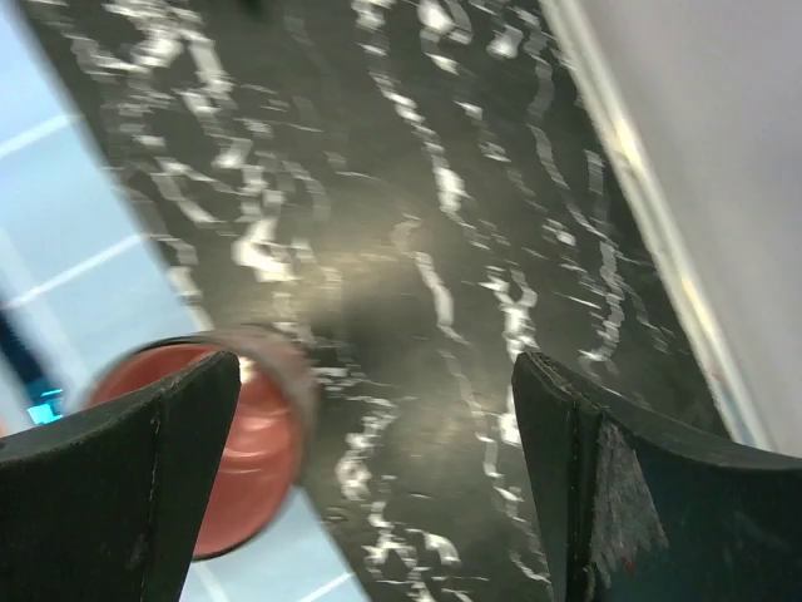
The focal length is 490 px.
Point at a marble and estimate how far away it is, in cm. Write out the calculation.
Position in the image: (374, 176)
Opposite edges: (247, 319), (593, 130)
Size in the image = √((593 − 247)² + (319 − 130)²) = 394 px
Real size ≈ 25.6 cm
Distance = focal length × real size / size in the image = 490 × 25.6 / 394 = 31.8 cm
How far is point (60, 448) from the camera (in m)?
0.08
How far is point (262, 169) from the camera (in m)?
0.30
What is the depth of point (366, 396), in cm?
31.1
